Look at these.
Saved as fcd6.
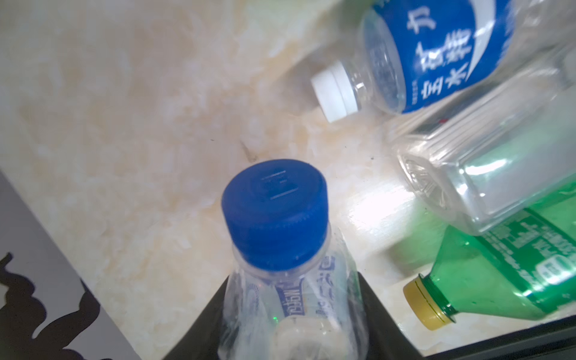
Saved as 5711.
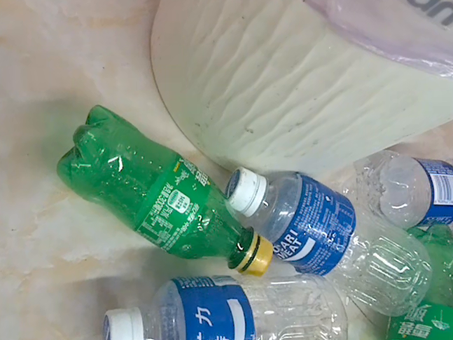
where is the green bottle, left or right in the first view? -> right
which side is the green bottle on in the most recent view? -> left
